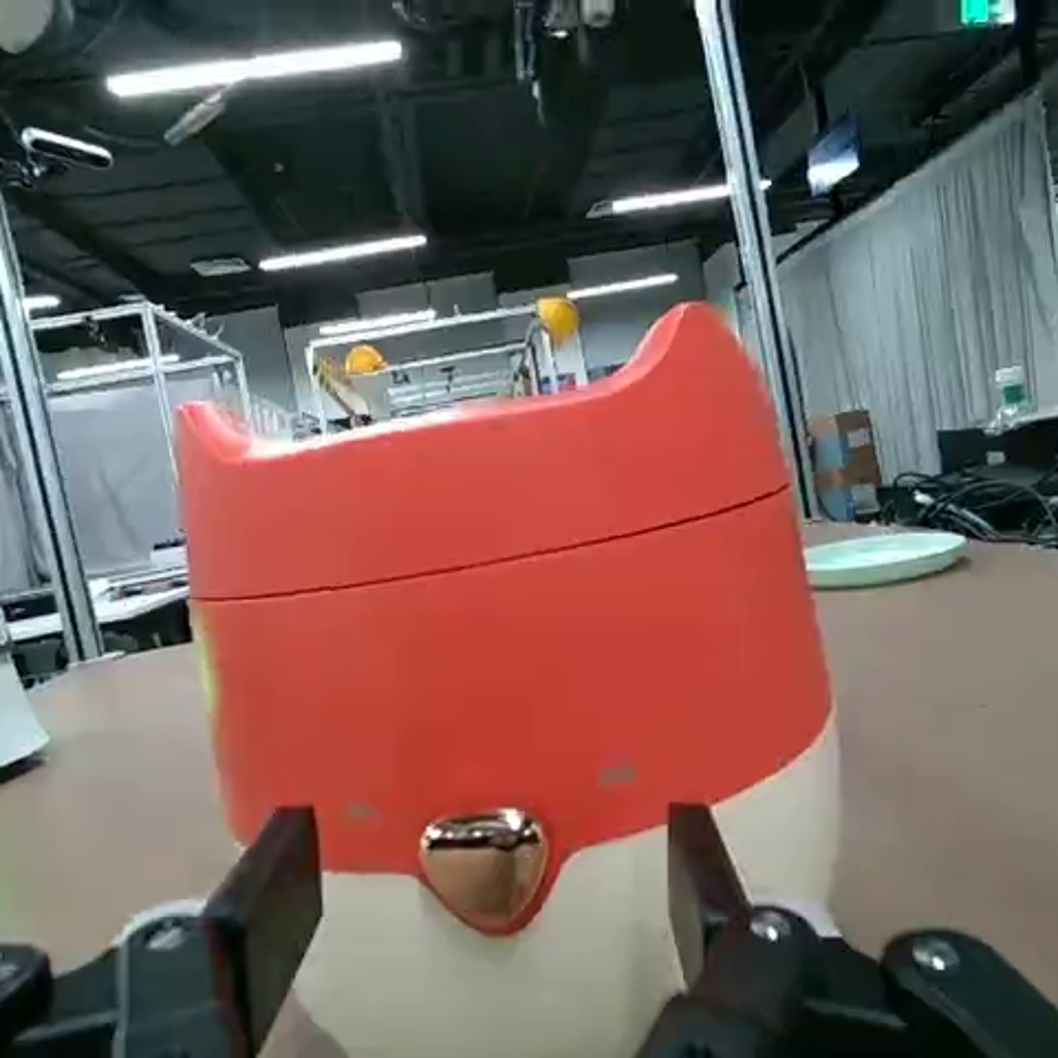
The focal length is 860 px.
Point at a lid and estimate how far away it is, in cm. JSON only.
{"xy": [497, 499], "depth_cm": 17.0}
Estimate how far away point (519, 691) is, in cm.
17.2
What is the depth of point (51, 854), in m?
0.476
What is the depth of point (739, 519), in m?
0.192
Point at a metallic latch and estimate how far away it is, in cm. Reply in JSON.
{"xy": [486, 865], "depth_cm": 16.9}
